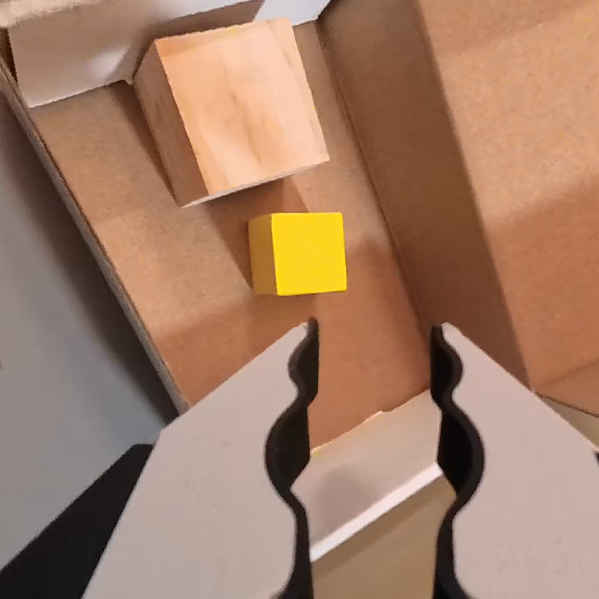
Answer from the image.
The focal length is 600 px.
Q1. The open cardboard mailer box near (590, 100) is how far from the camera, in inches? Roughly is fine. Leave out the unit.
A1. 7

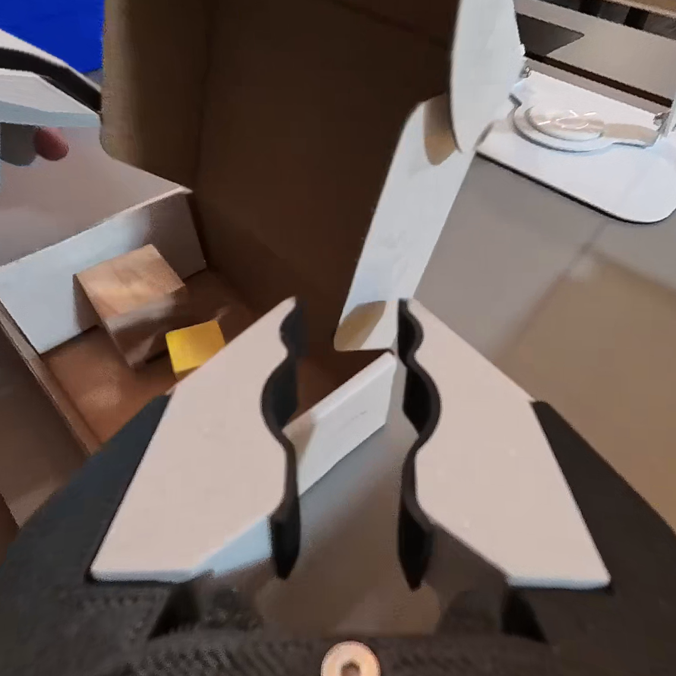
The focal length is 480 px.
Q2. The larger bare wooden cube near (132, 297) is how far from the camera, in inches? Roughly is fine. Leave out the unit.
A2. 9

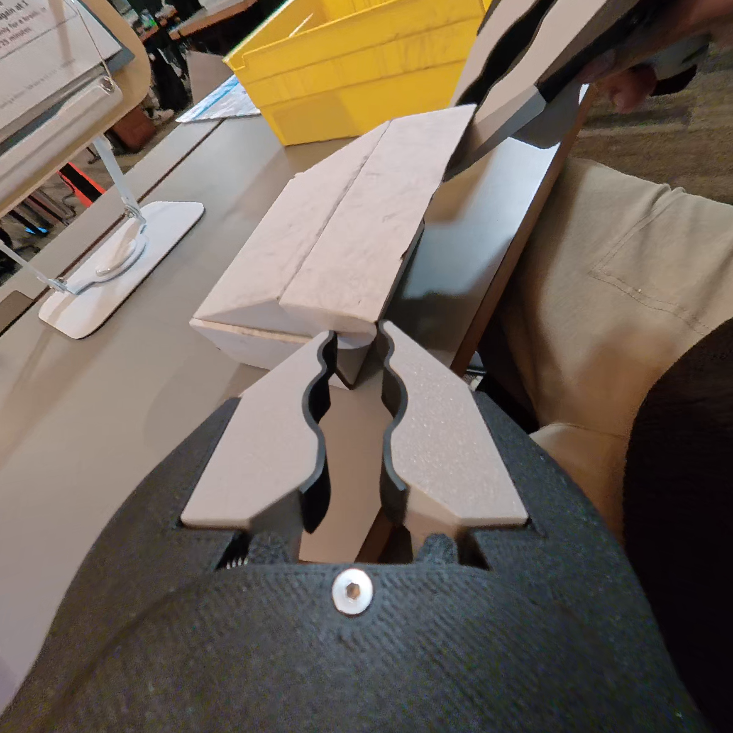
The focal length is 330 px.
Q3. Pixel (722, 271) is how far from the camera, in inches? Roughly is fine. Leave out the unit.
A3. 9

